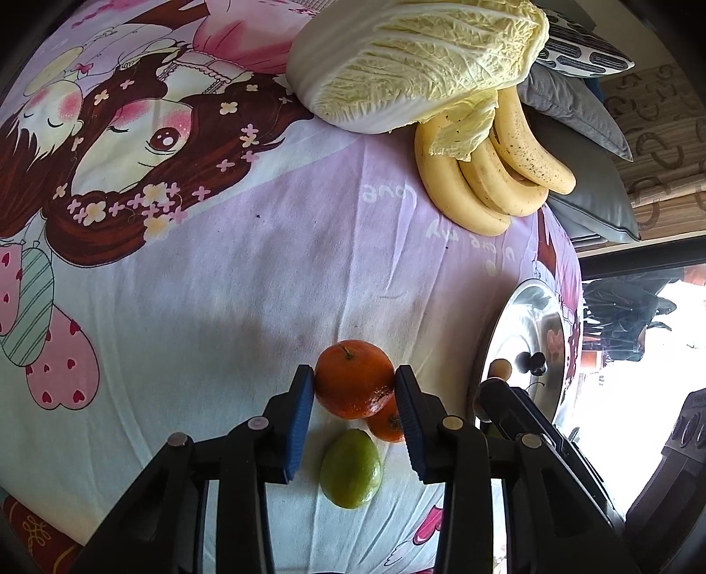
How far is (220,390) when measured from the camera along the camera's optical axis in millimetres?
131

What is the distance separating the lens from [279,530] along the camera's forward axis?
0.434 ft

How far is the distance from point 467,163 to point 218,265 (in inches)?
7.65

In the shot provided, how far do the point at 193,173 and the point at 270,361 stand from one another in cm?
12.3

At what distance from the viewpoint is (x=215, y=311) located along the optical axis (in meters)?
0.134

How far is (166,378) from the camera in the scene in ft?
0.382

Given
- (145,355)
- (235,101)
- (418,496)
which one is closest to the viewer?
(145,355)

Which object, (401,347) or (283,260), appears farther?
(401,347)

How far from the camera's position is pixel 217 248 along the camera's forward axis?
0.136 m

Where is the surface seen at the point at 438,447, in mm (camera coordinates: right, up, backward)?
(26, -43, -71)

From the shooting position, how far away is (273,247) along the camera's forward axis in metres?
0.153

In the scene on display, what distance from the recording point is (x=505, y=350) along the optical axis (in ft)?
0.866

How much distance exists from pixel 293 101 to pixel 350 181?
83 millimetres

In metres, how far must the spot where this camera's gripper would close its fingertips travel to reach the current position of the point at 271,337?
0.051

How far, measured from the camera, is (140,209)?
0.113m

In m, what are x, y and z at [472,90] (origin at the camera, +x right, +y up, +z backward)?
(0.069, 0.122, -0.107)

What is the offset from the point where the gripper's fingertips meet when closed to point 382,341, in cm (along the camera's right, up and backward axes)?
(2.2, 0.8, -5.7)

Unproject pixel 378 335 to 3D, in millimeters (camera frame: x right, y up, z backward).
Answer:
(19, -22, -186)

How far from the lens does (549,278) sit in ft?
1.125

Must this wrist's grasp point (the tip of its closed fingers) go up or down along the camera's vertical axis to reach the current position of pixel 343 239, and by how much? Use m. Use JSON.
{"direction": "up", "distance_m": 0.077}

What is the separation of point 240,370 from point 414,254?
14.9 cm

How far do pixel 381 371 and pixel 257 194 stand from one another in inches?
4.90

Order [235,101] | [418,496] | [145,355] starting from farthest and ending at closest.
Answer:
[418,496] → [235,101] → [145,355]

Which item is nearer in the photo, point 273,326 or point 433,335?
point 273,326

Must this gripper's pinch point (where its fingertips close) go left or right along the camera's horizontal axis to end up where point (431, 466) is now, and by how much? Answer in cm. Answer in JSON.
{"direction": "right", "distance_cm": 2.3}

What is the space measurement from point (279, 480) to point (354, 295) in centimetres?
12.7

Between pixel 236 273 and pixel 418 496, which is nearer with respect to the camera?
pixel 236 273
